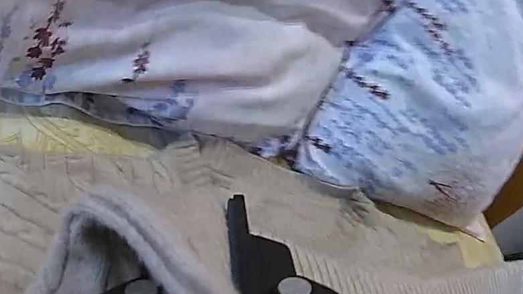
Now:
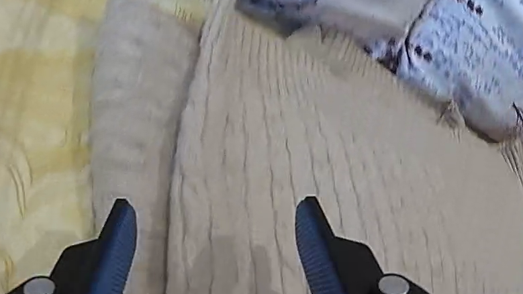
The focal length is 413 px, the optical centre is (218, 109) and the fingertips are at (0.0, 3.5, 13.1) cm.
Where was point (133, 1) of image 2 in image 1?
out of view
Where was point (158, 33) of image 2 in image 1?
out of view
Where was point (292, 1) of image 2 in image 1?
[161, 115]
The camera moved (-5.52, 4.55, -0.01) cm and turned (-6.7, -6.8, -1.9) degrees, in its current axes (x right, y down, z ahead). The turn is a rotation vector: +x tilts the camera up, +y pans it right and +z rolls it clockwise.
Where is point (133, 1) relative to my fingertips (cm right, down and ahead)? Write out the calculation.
Match in image 1: out of view, so can't triangulate
Depth by eye ~ 20.4 cm
Right of the camera ~ -4.3 cm
Down from the camera ~ -5.5 cm
Offset = (right, down, depth) - fingertips = (-4.3, -5.5, 20.4) - (0.0, 3.5, 13.1) = (-4.3, -9.0, 7.3) cm
Between the fingers? no
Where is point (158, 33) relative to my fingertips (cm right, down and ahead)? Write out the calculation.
Match in image 1: out of view, so can't triangulate
Depth by eye ~ 20.0 cm
Right of the camera ~ -3.0 cm
Down from the camera ~ -3.8 cm
Offset = (right, down, depth) - fingertips = (-3.0, -3.8, 20.0) - (0.0, 3.5, 13.1) = (-3.0, -7.3, 6.9) cm
Between the fingers? no
